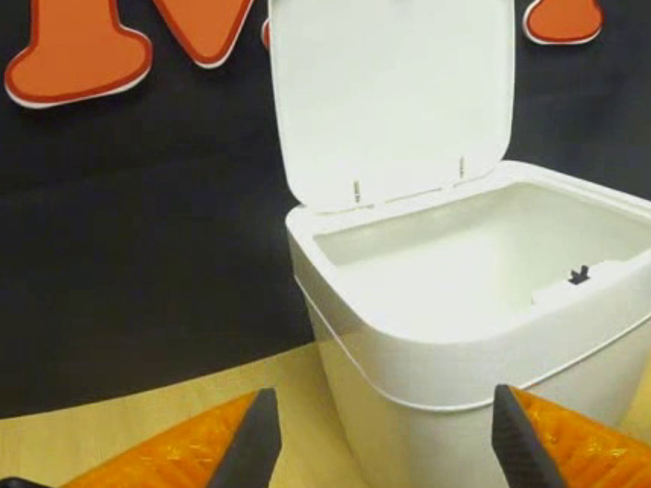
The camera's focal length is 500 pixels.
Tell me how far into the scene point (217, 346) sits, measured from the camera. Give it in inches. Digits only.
20.8

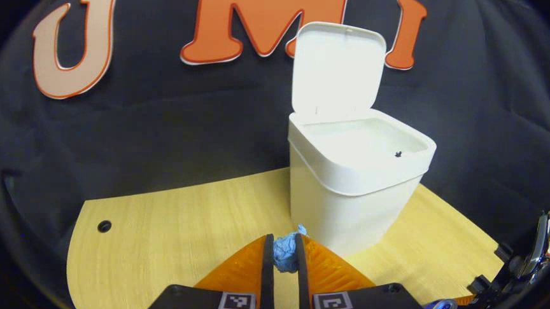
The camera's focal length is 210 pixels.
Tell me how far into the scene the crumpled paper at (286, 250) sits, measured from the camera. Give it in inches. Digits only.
4.6

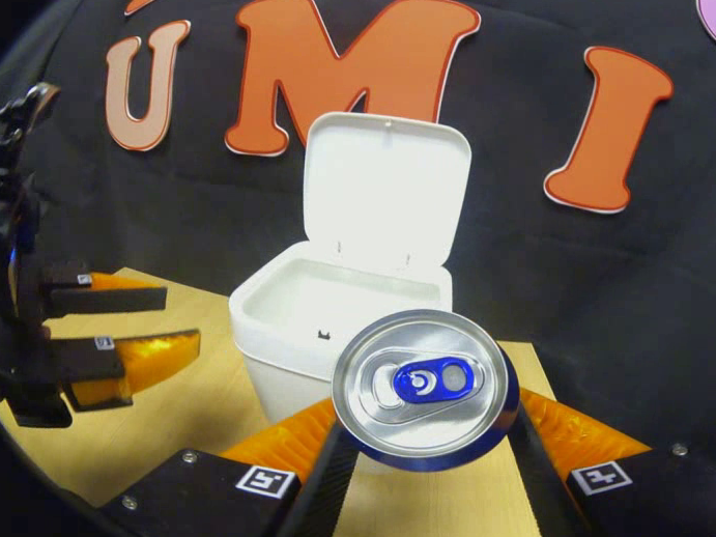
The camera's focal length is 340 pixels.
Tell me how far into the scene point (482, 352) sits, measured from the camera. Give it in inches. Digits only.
4.2

